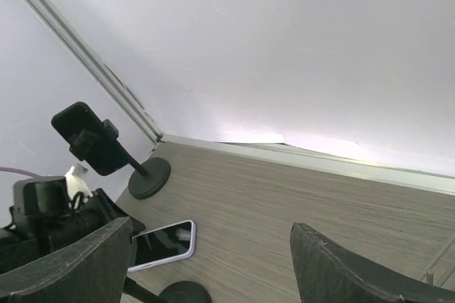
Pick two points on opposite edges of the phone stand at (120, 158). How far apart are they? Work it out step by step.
Actual span ≈ 25.4 cm
Opposite edges: (57, 114), (161, 187)
Span in the image = √((161 − 57)² + (187 − 114)²) = 127 px
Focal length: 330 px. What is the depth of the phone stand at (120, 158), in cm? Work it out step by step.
Depth = focal length × actual span / span in the image = 330 × 25.4 / 127 = 66.0 cm
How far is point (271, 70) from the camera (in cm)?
49.8
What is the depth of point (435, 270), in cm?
39.0
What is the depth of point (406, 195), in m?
0.46
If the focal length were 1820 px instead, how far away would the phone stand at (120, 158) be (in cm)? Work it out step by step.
Depth = focal length × actual span / span in the image = 1820 × 25.4 / 127 = 364.0 cm
